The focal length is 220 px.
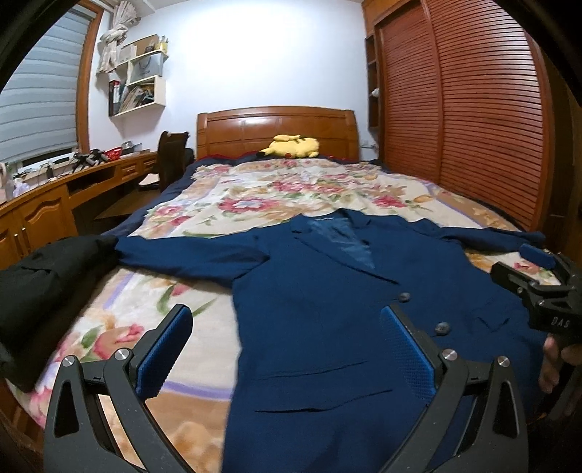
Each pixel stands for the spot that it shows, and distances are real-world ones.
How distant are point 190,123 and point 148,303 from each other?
72.61 inches

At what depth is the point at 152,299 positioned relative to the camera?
30.1cm

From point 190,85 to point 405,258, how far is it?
6.788ft

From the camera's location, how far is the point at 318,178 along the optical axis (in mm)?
1118

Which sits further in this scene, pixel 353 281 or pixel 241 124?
pixel 241 124

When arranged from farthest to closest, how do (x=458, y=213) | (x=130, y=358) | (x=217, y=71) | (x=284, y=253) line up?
(x=217, y=71) → (x=458, y=213) → (x=284, y=253) → (x=130, y=358)

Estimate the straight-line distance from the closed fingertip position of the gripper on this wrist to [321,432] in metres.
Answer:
0.122

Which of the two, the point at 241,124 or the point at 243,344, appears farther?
the point at 241,124

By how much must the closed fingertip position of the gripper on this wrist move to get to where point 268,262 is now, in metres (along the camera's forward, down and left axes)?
(0.239, -0.005, 0.027)

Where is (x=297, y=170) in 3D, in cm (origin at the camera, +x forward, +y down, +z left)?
(134.9, -46.4, -7.7)

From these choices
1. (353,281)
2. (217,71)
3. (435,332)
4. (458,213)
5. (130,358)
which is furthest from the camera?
(217,71)

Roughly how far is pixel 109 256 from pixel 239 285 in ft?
0.959

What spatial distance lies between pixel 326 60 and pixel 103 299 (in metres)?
2.257

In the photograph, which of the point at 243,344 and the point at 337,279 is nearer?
the point at 243,344

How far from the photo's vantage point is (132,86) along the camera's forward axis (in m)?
1.209

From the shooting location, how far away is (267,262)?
372mm

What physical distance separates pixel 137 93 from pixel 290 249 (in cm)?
198.9

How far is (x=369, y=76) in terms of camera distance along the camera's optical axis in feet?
5.144

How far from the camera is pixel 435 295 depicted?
11.18 inches

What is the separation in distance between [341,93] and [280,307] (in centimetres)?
207.3

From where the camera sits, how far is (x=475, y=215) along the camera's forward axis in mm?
557

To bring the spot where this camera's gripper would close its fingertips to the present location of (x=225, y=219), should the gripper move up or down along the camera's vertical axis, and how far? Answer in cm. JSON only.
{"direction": "up", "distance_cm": 10.3}

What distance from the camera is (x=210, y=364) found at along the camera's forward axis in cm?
20.3

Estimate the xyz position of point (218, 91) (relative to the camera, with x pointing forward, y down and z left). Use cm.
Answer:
(154.1, -131.2, 57.0)

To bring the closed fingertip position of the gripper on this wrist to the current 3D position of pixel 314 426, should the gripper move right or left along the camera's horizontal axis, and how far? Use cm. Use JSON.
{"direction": "right", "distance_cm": 2.4}

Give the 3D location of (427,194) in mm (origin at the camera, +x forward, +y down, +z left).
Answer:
(757, -203, -576)

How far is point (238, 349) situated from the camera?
22.9cm
